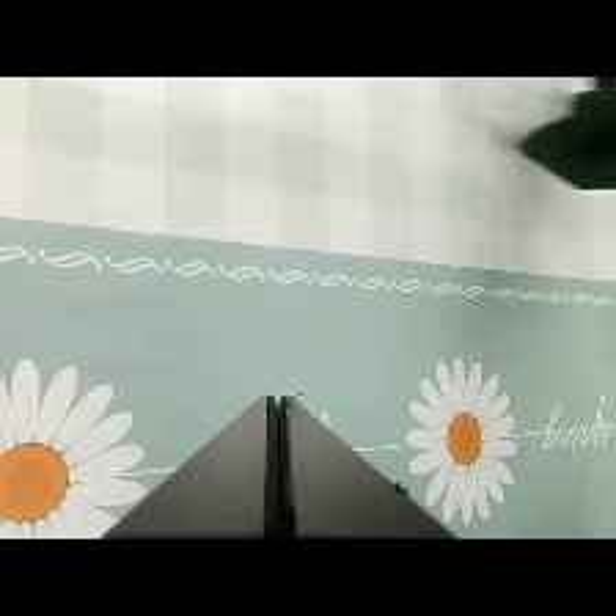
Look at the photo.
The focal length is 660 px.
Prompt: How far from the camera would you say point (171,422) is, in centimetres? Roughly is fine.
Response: 37 cm.

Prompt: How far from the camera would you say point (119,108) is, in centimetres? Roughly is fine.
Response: 37 cm.

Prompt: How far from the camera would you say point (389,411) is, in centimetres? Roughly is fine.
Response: 45 cm.

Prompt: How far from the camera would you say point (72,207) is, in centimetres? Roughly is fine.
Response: 35 cm.

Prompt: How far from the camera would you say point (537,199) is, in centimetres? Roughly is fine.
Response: 57 cm.

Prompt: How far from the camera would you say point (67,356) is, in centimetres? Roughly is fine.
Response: 34 cm.

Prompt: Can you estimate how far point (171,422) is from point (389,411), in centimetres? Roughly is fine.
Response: 16 cm.

